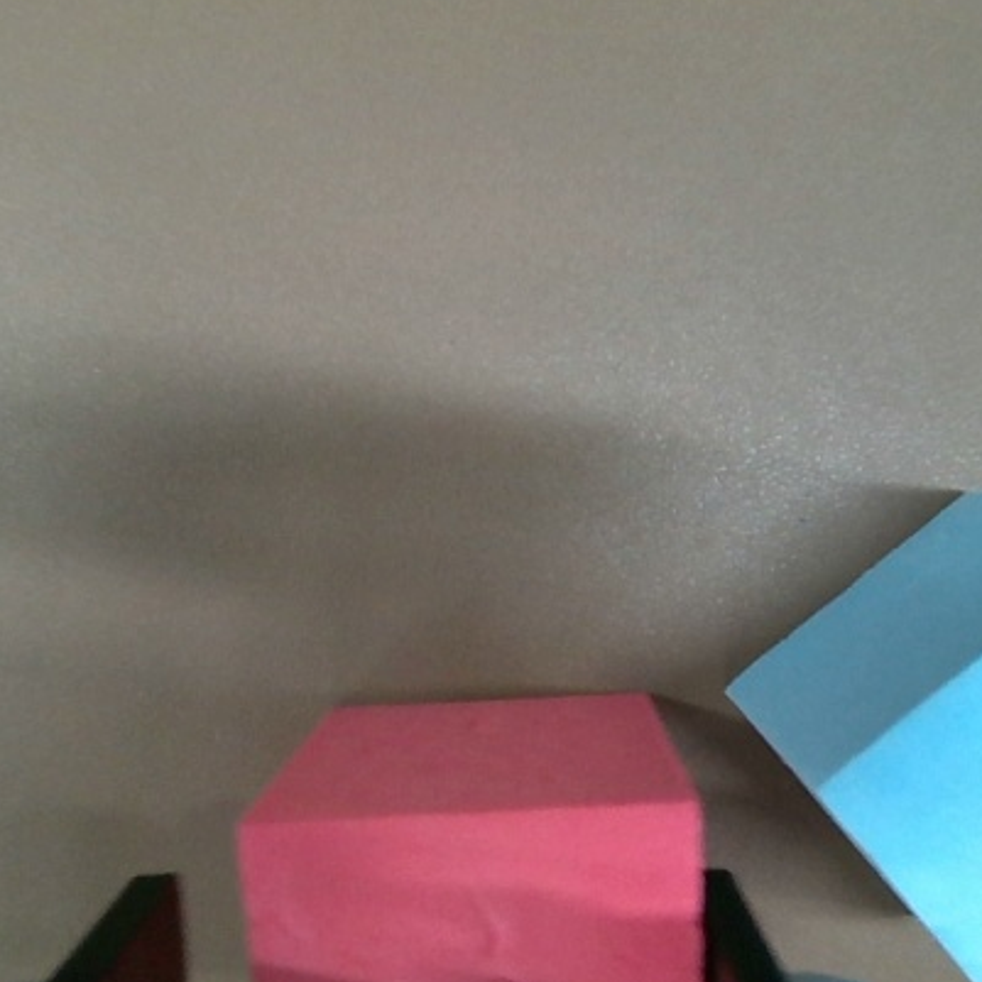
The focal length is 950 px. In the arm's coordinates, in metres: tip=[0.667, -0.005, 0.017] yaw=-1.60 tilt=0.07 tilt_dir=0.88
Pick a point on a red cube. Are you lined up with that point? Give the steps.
Red cube: pixel (476, 892)
Where the gripper would land: (432, 897)
Gap right in the picture ≈ 0.010 m
Gap up in the picture ≈ 0.018 m
Picture right, in the arm's axes = (cos(yaw), sin(yaw)) = (cos(-1.60), sin(-1.60)) = (-0.029, -1.000)
Picture up, in the arm's axes = (-sin(yaw), cos(yaw)) = (1.000, -0.029)
Move = gap right · picture right + gap up · picture up = 0.010 · (-0.029, -1.000) + 0.018 · (1.000, -0.029) = (0.018, -0.011) m
Target = tip + move = (0.667, -0.005) + (0.018, -0.011) = (0.685, -0.016) m
Length of the move = √(0.018² + (-0.011)²) = 0.021 m
Lined up (within 0.02 m)? 0.021 ≥ 0.02, so no
